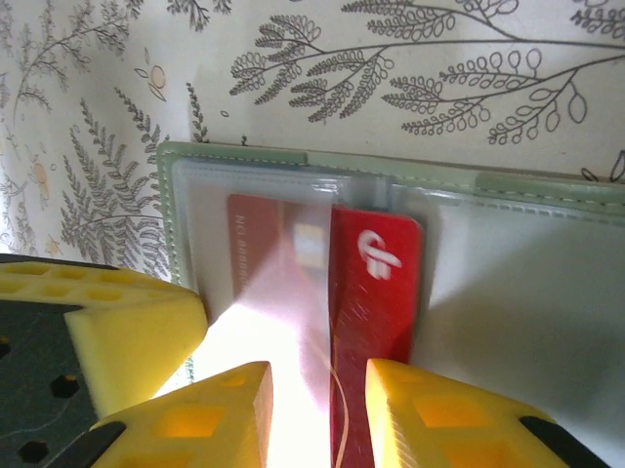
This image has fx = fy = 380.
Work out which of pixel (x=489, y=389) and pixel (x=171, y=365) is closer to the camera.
Pixel (x=489, y=389).
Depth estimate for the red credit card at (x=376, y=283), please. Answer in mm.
91 millimetres.
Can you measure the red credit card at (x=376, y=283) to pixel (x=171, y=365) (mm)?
65 millimetres.
